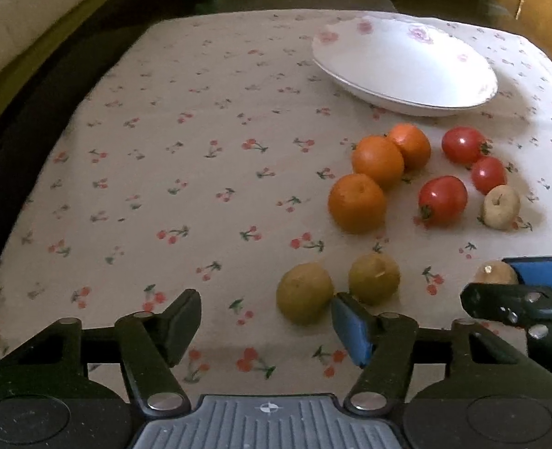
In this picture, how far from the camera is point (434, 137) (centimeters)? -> Depth: 24.9 centimeters.
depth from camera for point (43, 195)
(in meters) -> Depth: 0.218 meters.
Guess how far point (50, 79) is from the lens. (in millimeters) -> I'd say 241 millimeters.
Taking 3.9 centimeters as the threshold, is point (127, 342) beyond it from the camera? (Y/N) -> Y
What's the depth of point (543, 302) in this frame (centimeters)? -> 10.3 centimeters or so.
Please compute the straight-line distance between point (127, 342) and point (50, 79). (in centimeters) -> Close to 27.8 centimeters.
